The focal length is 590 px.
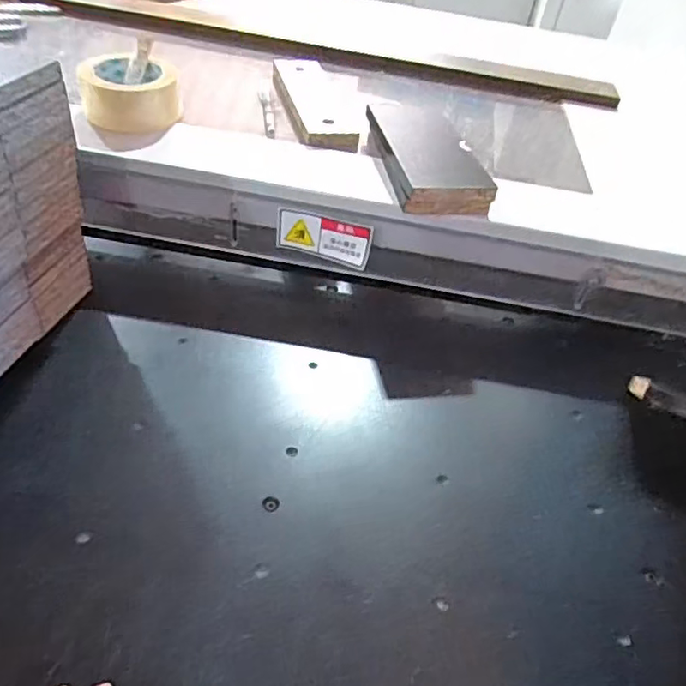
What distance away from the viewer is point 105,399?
52.8 centimetres

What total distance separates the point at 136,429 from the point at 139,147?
31.0 cm

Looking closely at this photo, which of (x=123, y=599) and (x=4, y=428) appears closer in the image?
(x=123, y=599)

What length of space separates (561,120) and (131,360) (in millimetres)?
659

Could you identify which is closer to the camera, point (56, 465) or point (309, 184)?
point (56, 465)

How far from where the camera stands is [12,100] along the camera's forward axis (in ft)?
1.462

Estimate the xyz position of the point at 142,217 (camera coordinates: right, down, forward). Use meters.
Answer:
(-0.216, -0.135, 0.639)

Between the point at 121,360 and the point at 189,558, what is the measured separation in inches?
8.46

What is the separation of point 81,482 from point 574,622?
383 mm

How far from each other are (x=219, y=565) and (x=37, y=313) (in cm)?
29.2

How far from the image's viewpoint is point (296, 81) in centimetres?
77.7

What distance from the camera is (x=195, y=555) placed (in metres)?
0.430

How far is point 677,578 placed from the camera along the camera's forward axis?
46.0 centimetres

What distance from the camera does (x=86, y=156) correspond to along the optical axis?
60.1 cm

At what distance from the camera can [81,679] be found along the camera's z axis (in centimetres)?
35.8

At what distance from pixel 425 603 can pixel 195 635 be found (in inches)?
6.21

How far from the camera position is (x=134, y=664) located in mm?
371

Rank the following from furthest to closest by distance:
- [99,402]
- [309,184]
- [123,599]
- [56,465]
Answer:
[309,184] > [99,402] > [56,465] > [123,599]

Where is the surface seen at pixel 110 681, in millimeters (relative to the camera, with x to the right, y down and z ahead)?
(-141, 205, 360)

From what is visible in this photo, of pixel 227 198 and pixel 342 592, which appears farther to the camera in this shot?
pixel 227 198

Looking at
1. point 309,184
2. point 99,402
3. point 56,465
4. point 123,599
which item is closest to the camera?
point 123,599

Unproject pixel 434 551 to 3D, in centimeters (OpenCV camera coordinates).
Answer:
(6.9, 15.8, 44.8)

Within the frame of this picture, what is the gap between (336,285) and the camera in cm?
67.9
